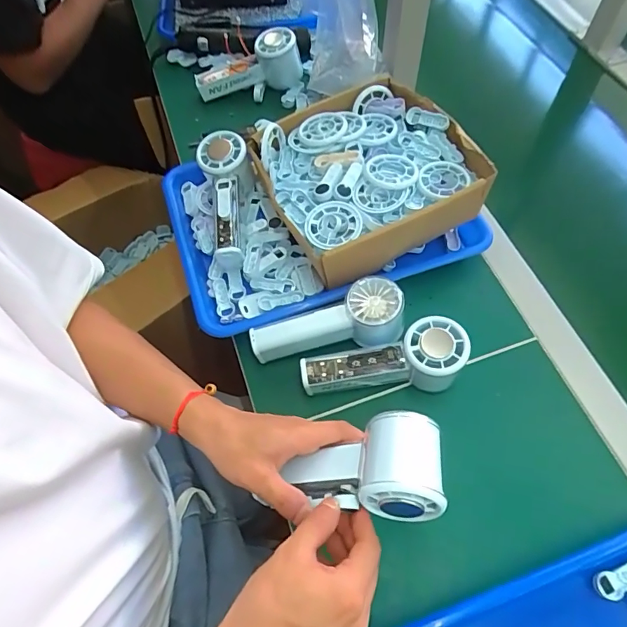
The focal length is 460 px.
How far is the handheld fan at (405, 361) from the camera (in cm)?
45.0
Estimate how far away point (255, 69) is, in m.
0.64
